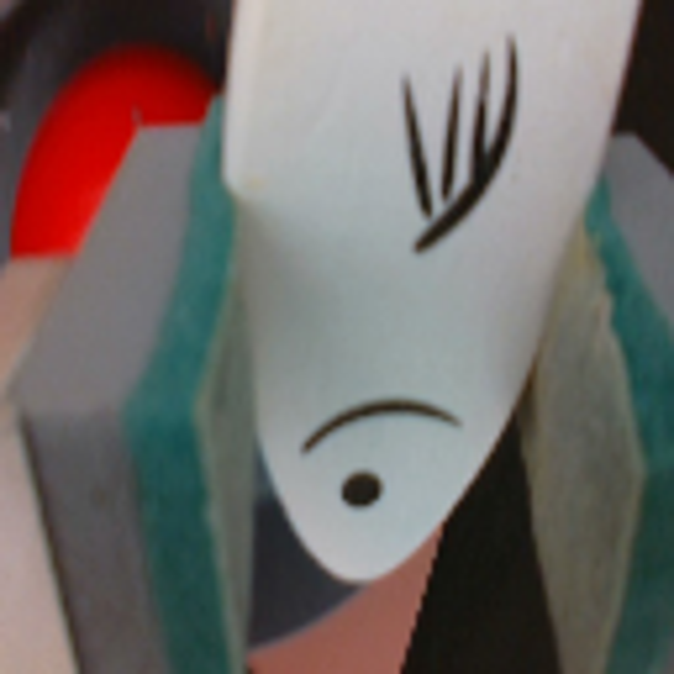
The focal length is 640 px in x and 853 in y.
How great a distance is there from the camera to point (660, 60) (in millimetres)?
178

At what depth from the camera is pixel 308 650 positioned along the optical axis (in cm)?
28.8

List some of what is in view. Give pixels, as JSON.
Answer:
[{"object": "red tomato", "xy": [107, 144]}, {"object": "white fish", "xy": [397, 344]}]

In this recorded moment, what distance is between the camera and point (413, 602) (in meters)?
0.275
